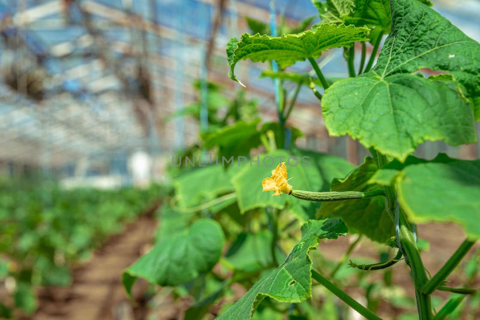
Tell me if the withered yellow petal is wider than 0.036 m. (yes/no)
No
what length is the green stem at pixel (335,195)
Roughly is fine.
Approximately 0.08 m
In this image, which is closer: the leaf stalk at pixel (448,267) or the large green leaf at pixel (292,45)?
The leaf stalk
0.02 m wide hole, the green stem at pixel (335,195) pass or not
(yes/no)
Yes
